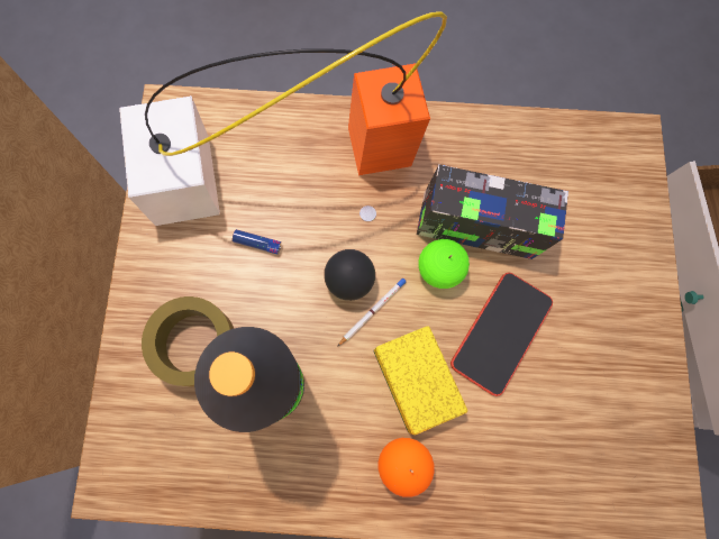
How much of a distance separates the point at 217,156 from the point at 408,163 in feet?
0.897

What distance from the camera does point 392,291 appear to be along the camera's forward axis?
2.258 feet

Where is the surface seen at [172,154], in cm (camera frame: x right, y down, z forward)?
(-20.2, -12.4, 53.9)

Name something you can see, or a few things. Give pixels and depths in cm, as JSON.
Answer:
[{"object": "box", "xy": [492, 212], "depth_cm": 63.4}, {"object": "sponge", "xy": [419, 381], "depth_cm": 63.6}, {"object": "bottle", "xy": [239, 376], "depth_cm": 35.2}, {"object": "battery", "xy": [256, 241], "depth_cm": 67.9}]

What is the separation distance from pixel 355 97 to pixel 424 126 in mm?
94

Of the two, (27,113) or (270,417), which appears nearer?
(270,417)

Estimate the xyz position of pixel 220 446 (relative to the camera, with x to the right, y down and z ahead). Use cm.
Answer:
(-17.4, 22.2, 62.9)

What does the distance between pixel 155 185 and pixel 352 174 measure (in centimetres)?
27.3

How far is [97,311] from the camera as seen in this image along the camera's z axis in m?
1.074

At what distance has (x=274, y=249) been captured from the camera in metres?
0.680

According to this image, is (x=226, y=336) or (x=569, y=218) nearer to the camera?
(x=226, y=336)

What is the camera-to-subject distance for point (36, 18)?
1.539 metres

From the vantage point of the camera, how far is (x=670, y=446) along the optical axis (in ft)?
2.215

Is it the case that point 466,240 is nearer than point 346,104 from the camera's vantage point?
Yes

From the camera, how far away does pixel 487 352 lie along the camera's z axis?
677mm

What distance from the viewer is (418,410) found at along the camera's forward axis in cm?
62.7

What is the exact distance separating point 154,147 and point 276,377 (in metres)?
0.357

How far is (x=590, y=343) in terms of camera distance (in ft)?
2.296
